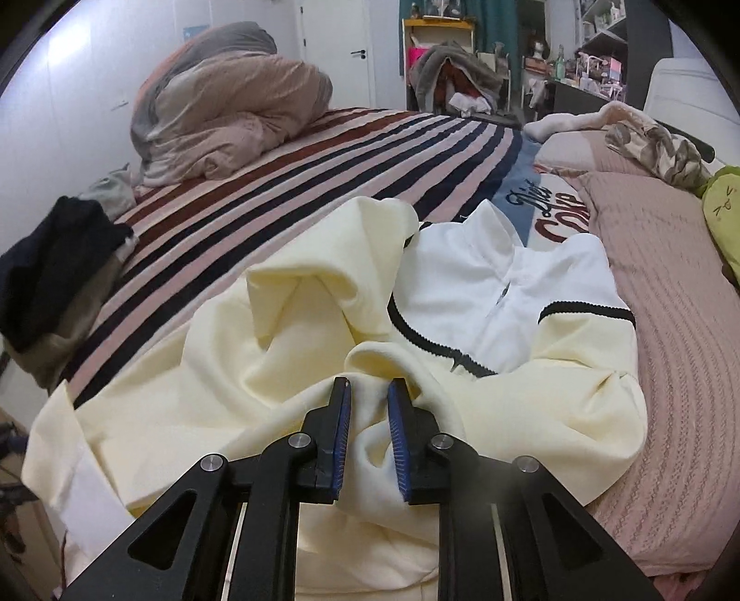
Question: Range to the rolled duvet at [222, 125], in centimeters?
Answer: 52.0 centimeters

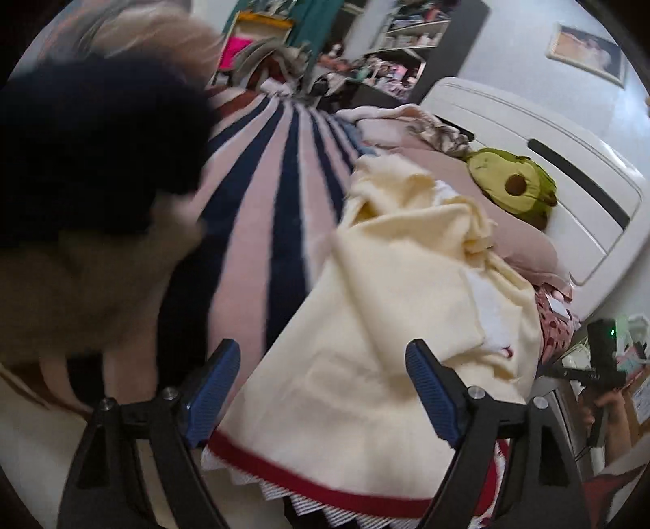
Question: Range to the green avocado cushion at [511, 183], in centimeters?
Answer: 59.9 centimeters

